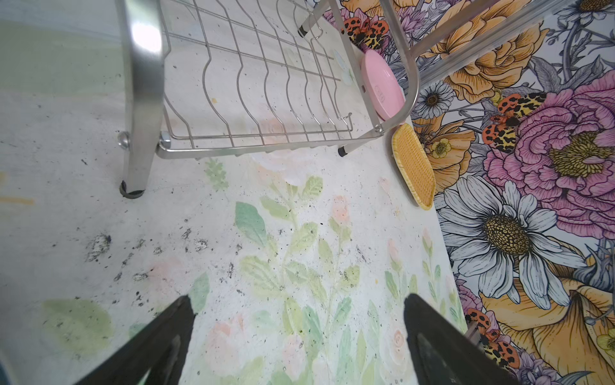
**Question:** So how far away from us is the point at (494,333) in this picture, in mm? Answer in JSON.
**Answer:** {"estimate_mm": 582}

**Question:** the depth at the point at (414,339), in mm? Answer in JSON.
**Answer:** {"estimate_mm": 89}

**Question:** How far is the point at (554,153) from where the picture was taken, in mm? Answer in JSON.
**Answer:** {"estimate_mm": 531}

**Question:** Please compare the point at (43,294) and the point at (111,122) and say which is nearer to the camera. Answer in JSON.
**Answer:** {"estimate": "point at (43,294)"}

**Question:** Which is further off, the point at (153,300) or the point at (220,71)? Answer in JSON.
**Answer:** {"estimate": "point at (220,71)"}

